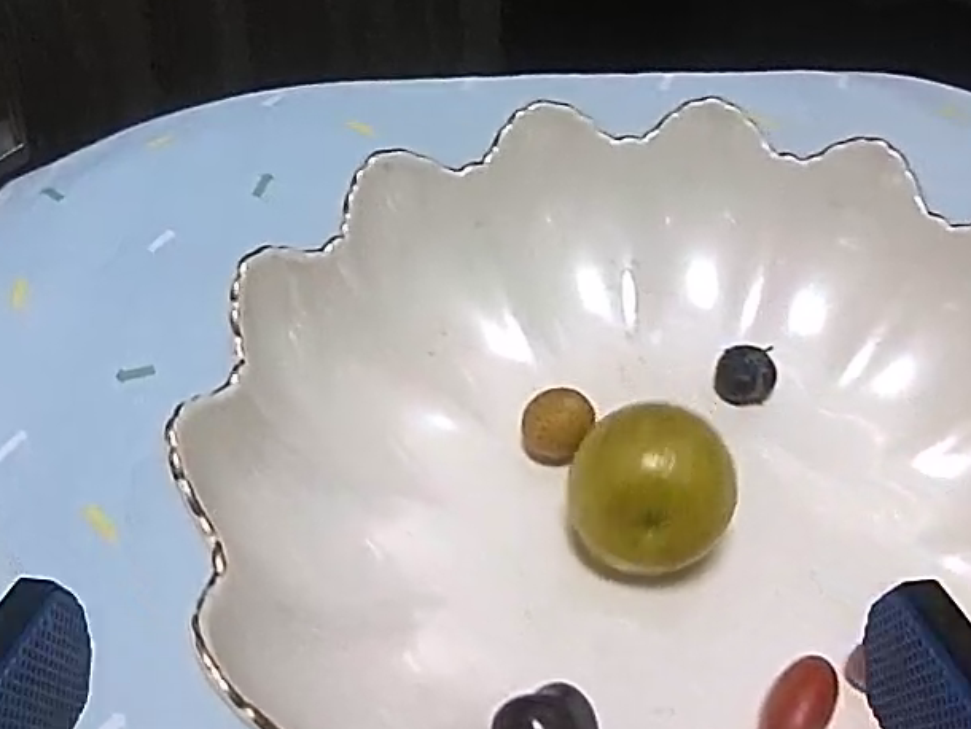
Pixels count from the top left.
1. Should I tell a person facing the camera to turn to their right from the small brown fruit at x=556, y=422 to find the blueberry?
no
2. Should someone behind the camera, looking the same way, grab the blueberry with their left or right hand if they want to reach across their body?
left
3. In standard image coordinates, where y grows downward, which of the green fruit at x=651, y=494 or the red oval fruit at x=799, y=705 has the larger y value?
the red oval fruit
4. Suppose the light blue cloth at x=107, y=347 gets bumped rightward in the photo. Does that move it toward the centre?
yes
